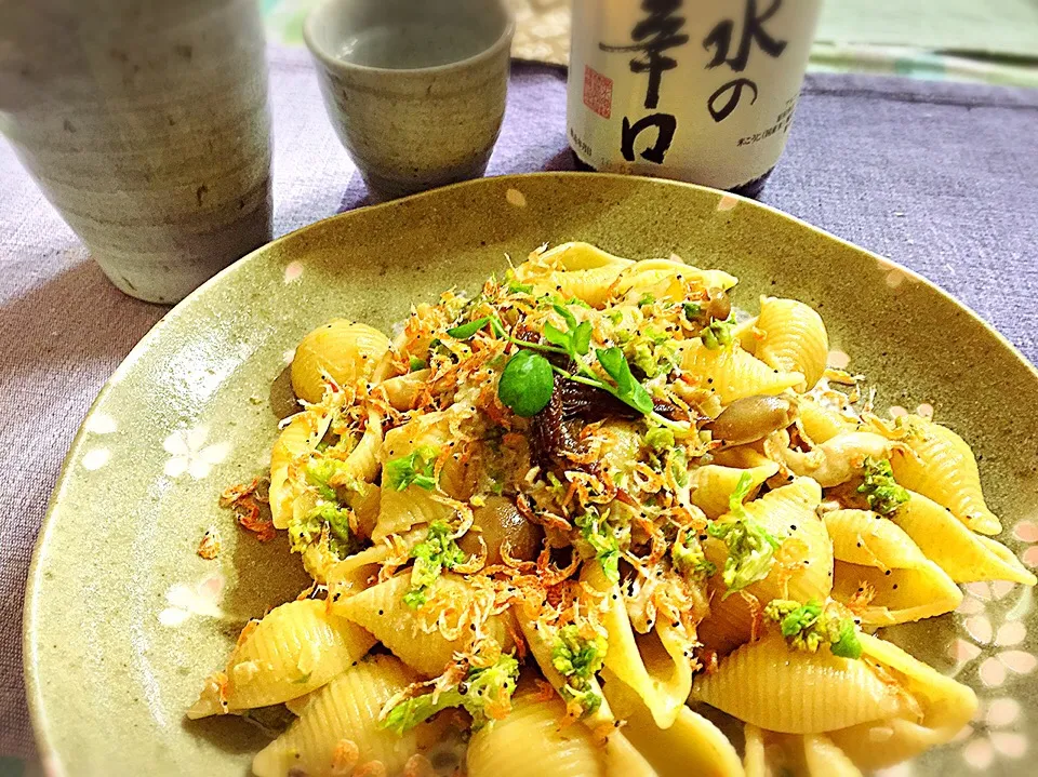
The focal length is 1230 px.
- Is the shell-shaped pasta at [796, 690] nearer the camera than the spot at [38, 333], or is it the reverse?
= shell-shaped pasta at [796, 690]
- What's the depth to the sliced mushroom at [752, 419], in millimeters? Just the number.
= 249
- Determine whether the green butterbur sprout at [465, 695] is positioned at a distance of less than 300 mm from the camera.
= yes
- Let me know the depth of the spot at [915, 369]. Report lengths in millimeters. Just the number.
= 281
- Distance of the spot at [188, 94] from camera < 700 mm?
= yes
- How far would I have to move to get from the shell-shaped pasta at [796, 690] to the green butterbur sprout at [465, 695] in a straight line, in millimeters? Just the number.
= 60
- Tell me the distance between the spot at [38, 333] and the sliced mushroom at [752, 419]. Report lengths in millimeters. Just the number.
= 190
- Estimate the real-world distance between the spot at [785, 62] and the spot at [915, 369]. Report lengths in millimeters. Just the number.
= 84
